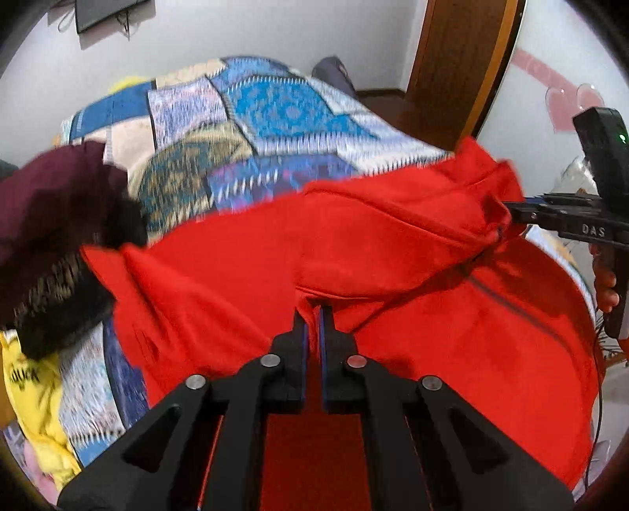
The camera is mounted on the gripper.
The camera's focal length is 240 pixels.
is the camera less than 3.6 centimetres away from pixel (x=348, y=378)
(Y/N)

N

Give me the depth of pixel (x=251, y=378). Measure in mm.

68

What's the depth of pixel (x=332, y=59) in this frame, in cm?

112.6

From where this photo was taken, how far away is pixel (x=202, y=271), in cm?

14.4

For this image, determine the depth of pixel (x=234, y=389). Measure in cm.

6.2

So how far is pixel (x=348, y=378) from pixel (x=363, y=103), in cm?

191.5

